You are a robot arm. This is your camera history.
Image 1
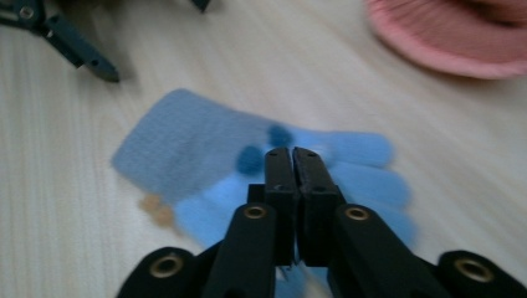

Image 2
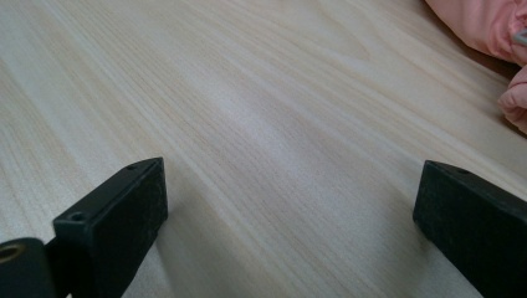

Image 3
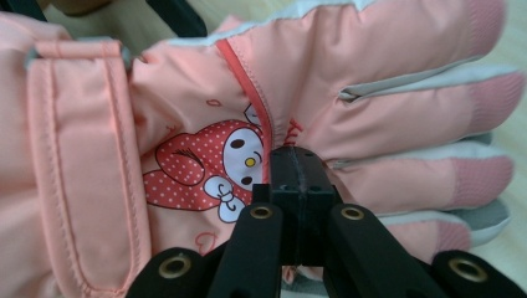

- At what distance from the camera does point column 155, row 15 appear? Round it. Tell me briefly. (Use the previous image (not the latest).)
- Depth: 15 cm.
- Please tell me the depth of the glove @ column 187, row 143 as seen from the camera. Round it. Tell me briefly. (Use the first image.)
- 12 cm from the camera.
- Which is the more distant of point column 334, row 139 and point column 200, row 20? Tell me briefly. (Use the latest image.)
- It would be point column 200, row 20.
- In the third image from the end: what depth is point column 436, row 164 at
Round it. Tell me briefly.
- Close to 13 cm.
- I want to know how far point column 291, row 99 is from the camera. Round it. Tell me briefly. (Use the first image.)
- I'd say 15 cm.
